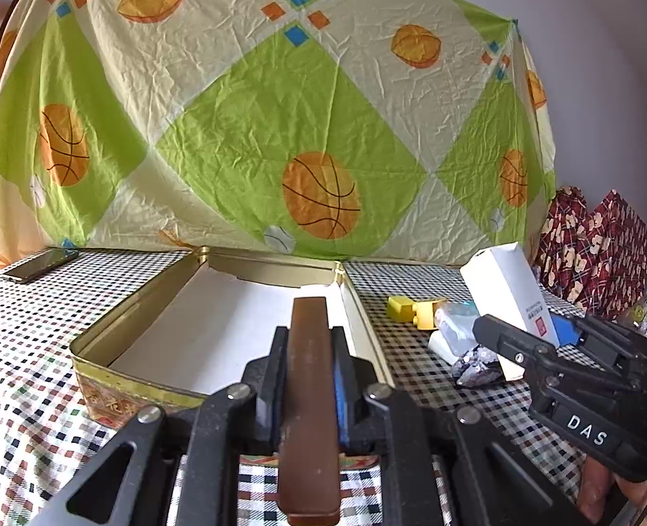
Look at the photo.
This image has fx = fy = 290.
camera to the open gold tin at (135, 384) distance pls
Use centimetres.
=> 11.2 cm
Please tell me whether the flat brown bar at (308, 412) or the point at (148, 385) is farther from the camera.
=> the point at (148, 385)
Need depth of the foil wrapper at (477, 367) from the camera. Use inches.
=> 8.4 in
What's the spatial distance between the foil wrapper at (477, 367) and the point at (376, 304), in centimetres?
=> 20.3 cm
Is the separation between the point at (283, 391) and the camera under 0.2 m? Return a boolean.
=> true
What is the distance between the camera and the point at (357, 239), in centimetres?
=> 57.4 cm
